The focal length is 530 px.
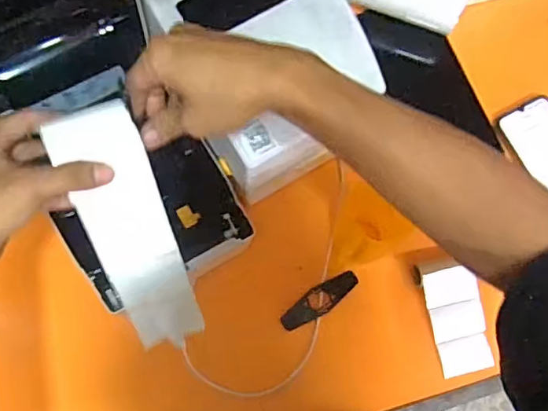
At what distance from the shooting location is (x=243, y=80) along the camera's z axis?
0.378m

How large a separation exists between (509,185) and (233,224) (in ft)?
0.972

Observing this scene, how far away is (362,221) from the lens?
64.5 cm

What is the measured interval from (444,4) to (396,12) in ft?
0.189

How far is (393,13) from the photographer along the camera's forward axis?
2.372 feet

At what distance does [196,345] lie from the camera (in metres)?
0.606

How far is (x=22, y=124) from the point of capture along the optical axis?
42.8cm

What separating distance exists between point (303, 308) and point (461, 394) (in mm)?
208

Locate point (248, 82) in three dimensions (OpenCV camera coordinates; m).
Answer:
(-0.018, -0.078, 0.378)

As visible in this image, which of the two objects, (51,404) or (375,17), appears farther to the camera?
(375,17)

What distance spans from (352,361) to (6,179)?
42.0 cm

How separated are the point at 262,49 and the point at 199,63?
45 millimetres

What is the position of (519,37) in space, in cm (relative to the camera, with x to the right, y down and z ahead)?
(32.8, -21.5, 76.1)

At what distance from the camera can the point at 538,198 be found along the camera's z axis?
1.122 ft

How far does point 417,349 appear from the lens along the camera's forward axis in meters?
0.605

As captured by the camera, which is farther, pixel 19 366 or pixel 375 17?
pixel 375 17

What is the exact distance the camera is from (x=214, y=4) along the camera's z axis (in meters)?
0.554

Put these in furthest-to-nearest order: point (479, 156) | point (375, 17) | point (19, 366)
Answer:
1. point (375, 17)
2. point (19, 366)
3. point (479, 156)

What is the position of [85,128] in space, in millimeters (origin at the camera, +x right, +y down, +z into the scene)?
(-139, -52, 409)

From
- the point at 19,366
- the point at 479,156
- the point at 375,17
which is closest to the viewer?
the point at 479,156

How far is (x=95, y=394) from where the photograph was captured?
0.584m

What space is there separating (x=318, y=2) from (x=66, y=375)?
1.556ft
